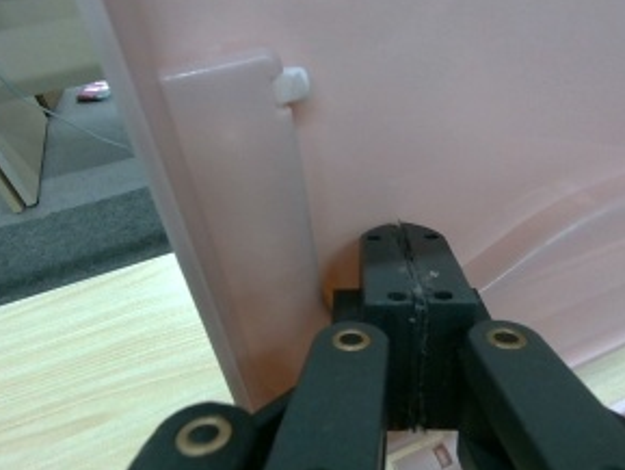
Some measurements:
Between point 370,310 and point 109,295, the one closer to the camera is point 370,310.
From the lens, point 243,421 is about 0.06 m away.
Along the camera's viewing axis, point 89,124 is 1.83 m out.
